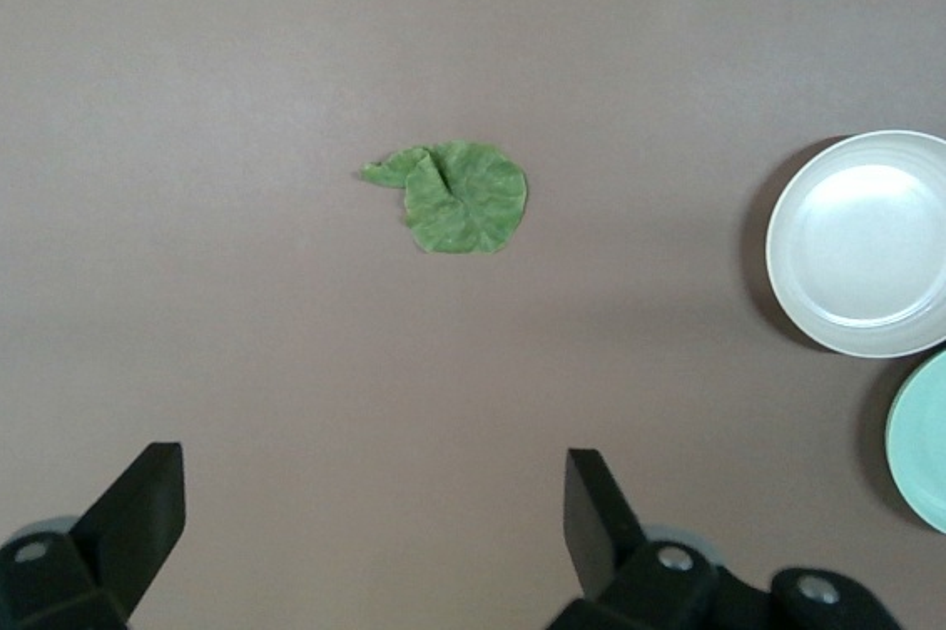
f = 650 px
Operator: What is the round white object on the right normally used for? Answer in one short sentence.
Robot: It looks like a dish, which is normally used for holding or serving food.
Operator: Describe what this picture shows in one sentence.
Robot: A crinkled green leaf lies on a plain brownish-grey surface, with a white round dish and part of a mint-green one at the right and two black gripper fingers at the bottom.
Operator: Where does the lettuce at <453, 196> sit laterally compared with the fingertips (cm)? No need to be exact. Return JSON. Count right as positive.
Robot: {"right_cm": 4}
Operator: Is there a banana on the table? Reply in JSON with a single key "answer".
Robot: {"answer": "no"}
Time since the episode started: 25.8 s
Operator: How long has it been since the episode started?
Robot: 25.8 seconds
